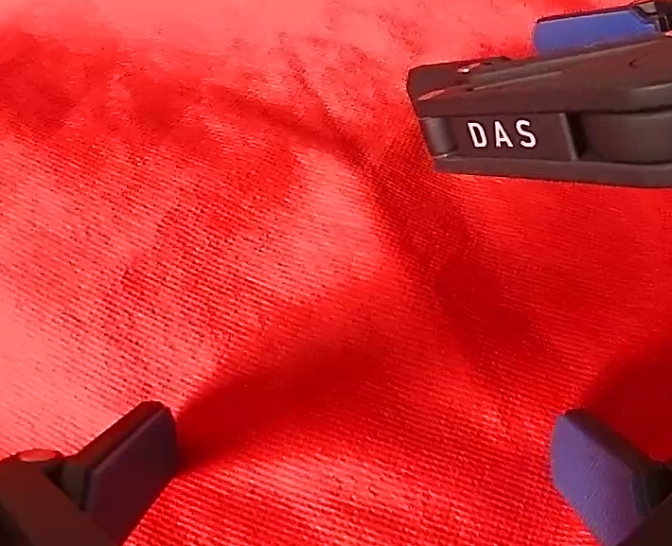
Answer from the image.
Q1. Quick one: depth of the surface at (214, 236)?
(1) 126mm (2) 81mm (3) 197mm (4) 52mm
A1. (3) 197mm

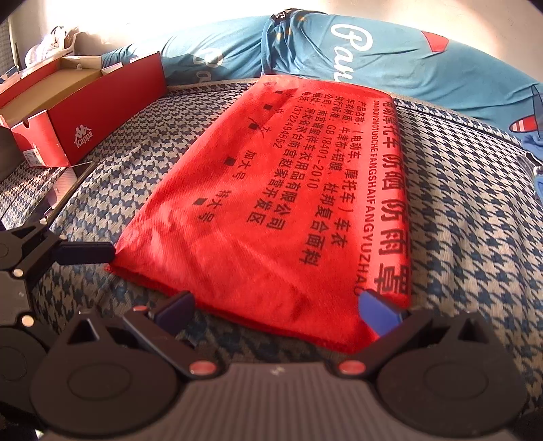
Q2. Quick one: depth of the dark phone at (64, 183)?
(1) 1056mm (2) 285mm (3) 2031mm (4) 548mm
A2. (2) 285mm

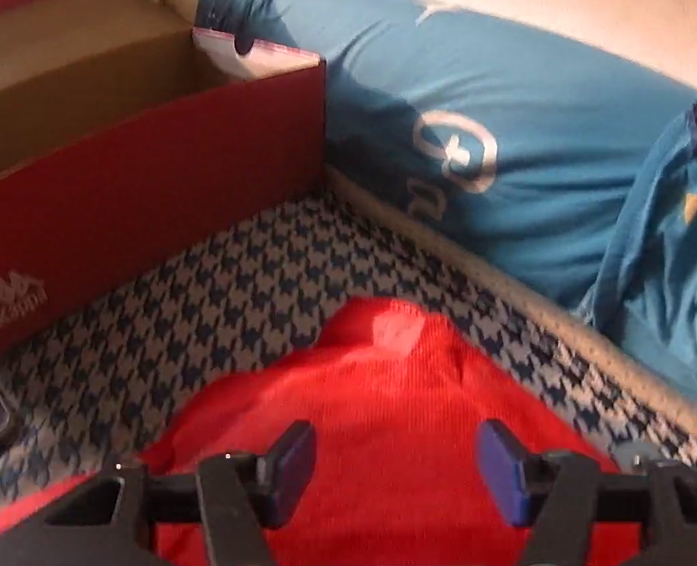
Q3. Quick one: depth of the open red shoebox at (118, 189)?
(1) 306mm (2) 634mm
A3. (1) 306mm

